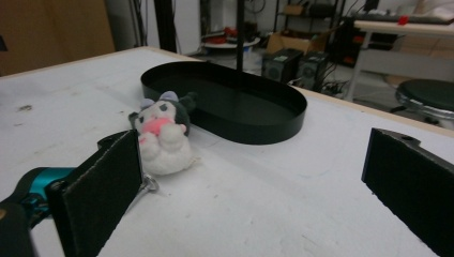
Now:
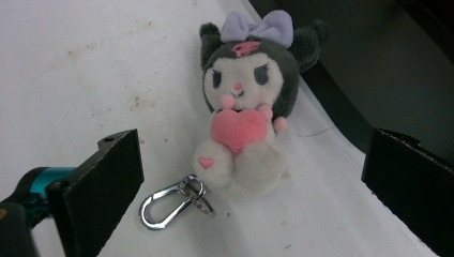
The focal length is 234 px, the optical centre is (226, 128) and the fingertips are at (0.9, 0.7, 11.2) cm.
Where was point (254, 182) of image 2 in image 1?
[171, 143]
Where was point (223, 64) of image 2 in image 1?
[143, 112]
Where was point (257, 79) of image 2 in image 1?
[161, 109]
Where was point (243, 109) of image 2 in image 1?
[157, 121]
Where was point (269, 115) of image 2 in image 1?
[171, 119]
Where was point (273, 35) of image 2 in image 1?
[167, 98]
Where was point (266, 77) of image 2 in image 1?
[165, 107]
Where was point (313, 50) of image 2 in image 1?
[190, 101]
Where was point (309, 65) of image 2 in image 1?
[191, 108]
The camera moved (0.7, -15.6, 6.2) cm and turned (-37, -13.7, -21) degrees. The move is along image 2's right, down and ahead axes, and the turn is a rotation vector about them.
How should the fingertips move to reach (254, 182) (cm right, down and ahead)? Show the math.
Match in image 1: (171, 143)
Lens distortion: small
Corrected for the turn = (171, 143) rotated by (37, 13.7, 21) degrees = (253, -36)
Disparity in y = -36 - 182 = -218 px
Pixels from centre = -36 - 128 = -164 px
Depth = (focal length * move down - pixels from centre * move ahead) / disparity = (234 * (-15.6) - (-164) * 6.2) / (-218) = (-3650.4 - (-1016.8)) / (-218) = -2633.6 / (-218) = 12.1 cm
Right of the camera = (x - centre x) * depth / focal length = (254 - 226) * 12.1 / 234 = 1.4 cm
Down from the camera = (y - centre y) * depth / focal length = (182 - 128) * 12.1 / 234 = 2.8 cm
From the fingertips = (right, down, depth) - fingertips = (1.4, 2.8, 12.1) - (0.9, 0.7, 11.2) = (0.5, 2.1, 0.9) cm
Between the fingers? no
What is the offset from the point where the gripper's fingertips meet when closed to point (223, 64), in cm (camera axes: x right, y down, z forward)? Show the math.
Match in image 1: (143, 112)
Lens distortion: small
Corrected for the turn = (143, 112) rotated by (37, 13.7, 21) degrees = (233, -96)
Disparity in y = -96 - 64 = -160 px
Pixels from centre = -96 - 128 = -224 px
Depth = (focal length * move down - pixels from centre * move ahead) / disparity = (234 * (-15.6) - (-224) * 6.2) / (-160) = (-3650.4 - (-1388.8)) / (-160) = -2261.6 / (-160) = 14.1 cm
Right of the camera = (x - centre x) * depth / focal length = (223 - 226) * 14.1 / 234 = -0.2 cm
Down from the camera = (y - centre y) * depth / focal length = (64 - 128) * 14.1 / 234 = -3.9 cm
From the fingertips = (right, down, depth) - fingertips = (-0.2, -3.9, 14.1) - (0.9, 0.7, 11.2) = (-1.1, -4.6, 2.9) cm
Between the fingers? no
